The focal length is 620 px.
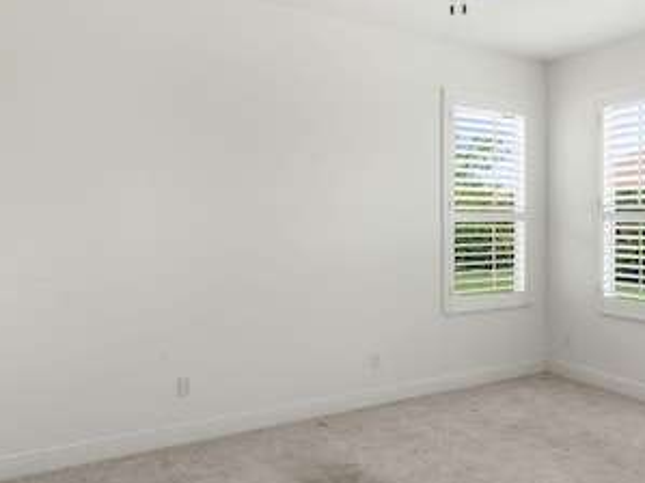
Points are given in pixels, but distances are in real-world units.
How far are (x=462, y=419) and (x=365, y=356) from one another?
825 millimetres

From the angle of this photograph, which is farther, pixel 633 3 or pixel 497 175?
pixel 497 175

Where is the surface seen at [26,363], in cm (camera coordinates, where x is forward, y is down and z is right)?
(370, 63, -147)

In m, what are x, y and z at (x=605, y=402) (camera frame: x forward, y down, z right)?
(4.20, 1.17, 2.05)

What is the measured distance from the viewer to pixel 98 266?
12.5ft

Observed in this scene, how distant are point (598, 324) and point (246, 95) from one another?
310cm

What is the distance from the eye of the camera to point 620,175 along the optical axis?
4.35 metres

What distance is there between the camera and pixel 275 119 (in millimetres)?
4174

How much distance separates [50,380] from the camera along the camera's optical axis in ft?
12.3

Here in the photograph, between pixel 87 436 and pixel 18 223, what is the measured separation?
121cm

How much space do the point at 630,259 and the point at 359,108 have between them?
230cm

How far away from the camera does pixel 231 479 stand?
3.42m

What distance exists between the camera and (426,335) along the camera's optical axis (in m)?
4.67

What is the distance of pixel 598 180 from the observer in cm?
455

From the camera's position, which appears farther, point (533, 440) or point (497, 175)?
point (497, 175)

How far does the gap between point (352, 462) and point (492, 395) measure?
1515 millimetres

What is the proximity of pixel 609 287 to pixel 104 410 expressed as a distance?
11.4ft

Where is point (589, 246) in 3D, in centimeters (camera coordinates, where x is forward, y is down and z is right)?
(466, 5, 215)

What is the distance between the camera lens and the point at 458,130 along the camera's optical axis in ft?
15.5

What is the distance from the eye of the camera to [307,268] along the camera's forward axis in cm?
430

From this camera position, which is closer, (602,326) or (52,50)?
(52,50)
